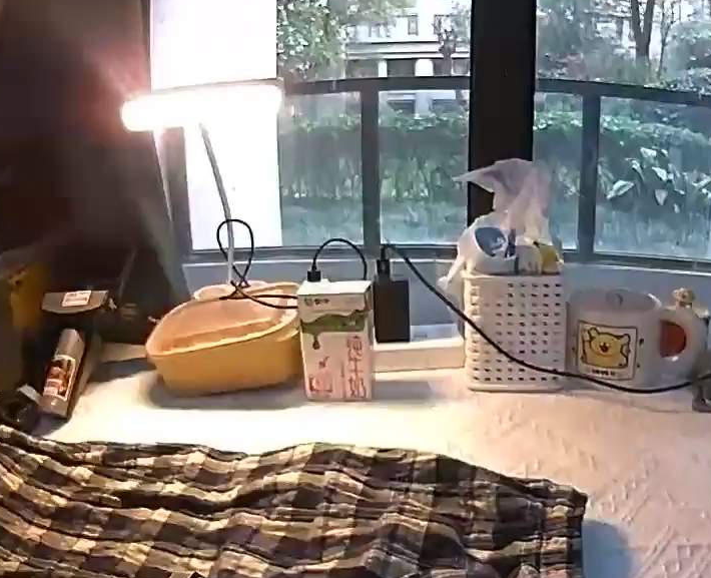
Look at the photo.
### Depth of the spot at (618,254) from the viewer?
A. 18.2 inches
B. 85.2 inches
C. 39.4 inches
B. 85.2 inches

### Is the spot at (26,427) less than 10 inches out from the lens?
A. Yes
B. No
B. No

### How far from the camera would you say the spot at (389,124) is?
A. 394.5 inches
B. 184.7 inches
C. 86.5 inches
C. 86.5 inches

